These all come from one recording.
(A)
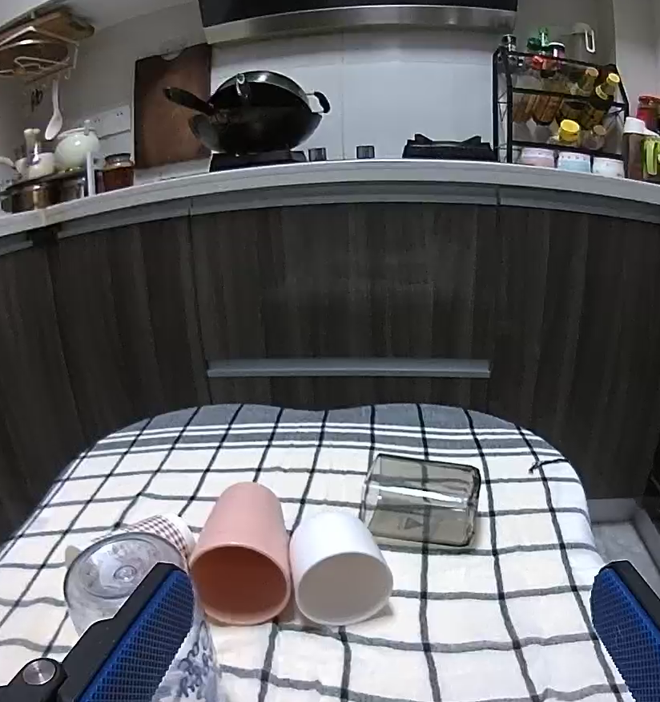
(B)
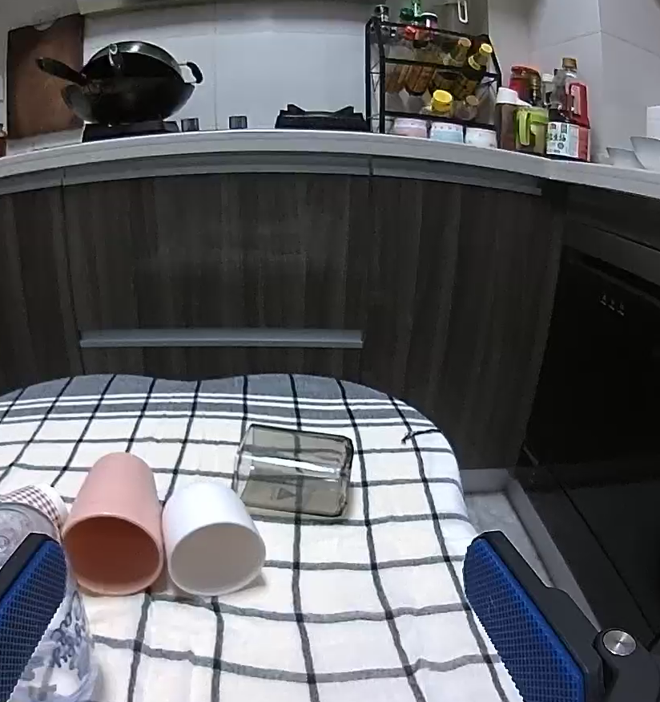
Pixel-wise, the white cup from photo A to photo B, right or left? Left
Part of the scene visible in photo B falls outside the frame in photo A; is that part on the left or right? Right
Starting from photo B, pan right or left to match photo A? Left
